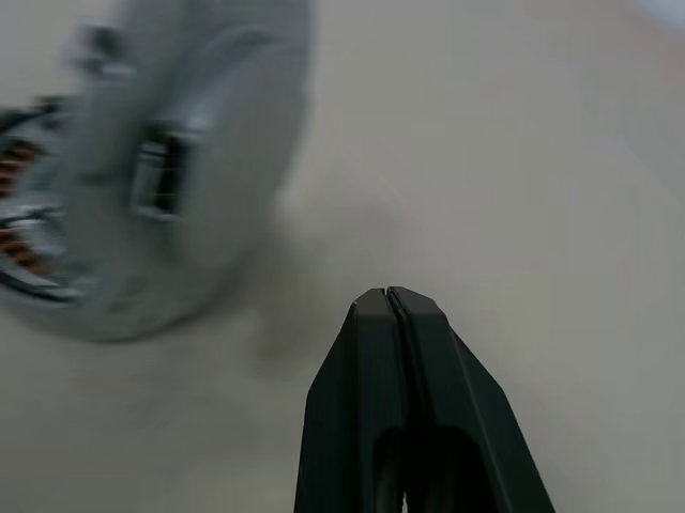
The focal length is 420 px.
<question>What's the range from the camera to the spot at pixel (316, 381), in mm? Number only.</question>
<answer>67</answer>
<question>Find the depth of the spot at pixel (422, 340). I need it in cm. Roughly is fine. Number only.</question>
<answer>7</answer>
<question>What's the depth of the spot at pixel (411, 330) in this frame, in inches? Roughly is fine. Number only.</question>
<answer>3</answer>
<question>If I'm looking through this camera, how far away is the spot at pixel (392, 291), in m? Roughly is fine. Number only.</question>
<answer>0.09</answer>
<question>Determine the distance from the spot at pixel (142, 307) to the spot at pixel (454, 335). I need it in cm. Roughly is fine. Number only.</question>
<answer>11</answer>
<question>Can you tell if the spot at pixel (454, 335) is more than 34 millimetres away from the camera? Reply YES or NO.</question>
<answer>YES.</answer>
